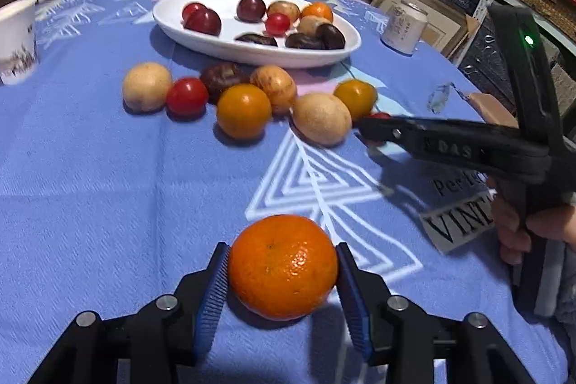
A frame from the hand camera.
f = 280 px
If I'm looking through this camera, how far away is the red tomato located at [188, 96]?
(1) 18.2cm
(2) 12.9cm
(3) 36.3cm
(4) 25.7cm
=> (1) 18.2cm
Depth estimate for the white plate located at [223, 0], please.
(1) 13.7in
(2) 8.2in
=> (1) 13.7in
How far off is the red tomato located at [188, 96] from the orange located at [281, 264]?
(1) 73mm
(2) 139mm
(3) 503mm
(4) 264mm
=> (2) 139mm
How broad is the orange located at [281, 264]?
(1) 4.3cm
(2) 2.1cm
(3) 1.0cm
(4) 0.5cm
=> (1) 4.3cm
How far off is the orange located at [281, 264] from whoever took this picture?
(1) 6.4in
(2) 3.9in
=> (2) 3.9in
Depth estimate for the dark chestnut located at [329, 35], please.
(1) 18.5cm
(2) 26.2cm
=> (2) 26.2cm
